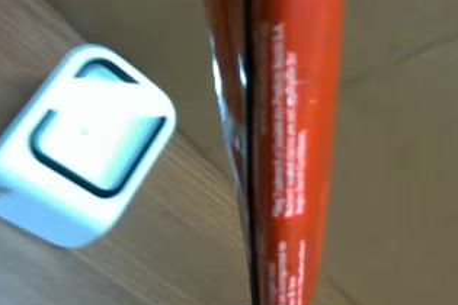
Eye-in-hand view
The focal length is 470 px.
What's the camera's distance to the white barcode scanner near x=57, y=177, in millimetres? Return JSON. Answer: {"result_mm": 298}
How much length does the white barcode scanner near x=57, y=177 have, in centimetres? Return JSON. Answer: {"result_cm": 13.5}
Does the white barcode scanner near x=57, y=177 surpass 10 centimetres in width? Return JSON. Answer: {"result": false}
